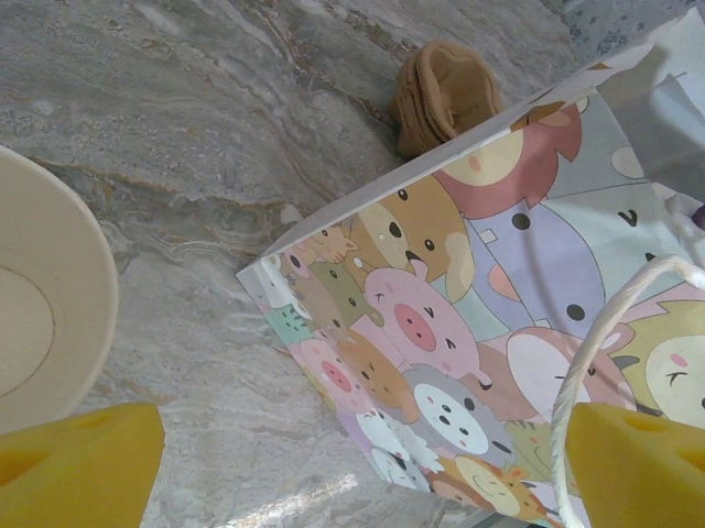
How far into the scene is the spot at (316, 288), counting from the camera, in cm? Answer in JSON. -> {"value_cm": 25.4}
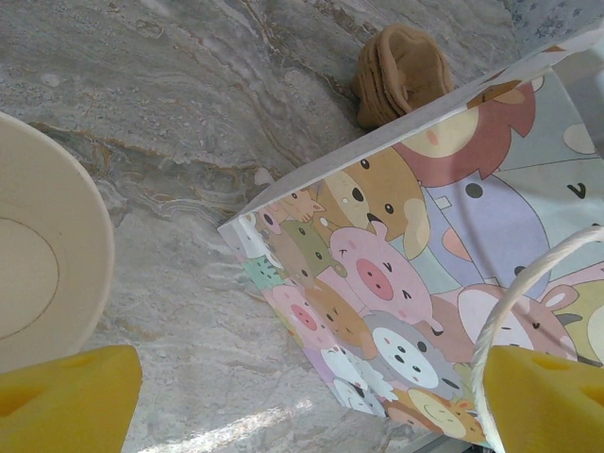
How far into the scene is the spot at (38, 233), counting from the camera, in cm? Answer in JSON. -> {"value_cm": 18.7}
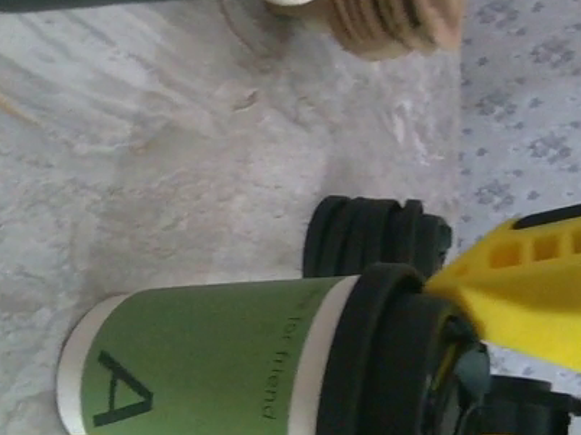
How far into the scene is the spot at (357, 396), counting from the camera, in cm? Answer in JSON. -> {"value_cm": 12.9}
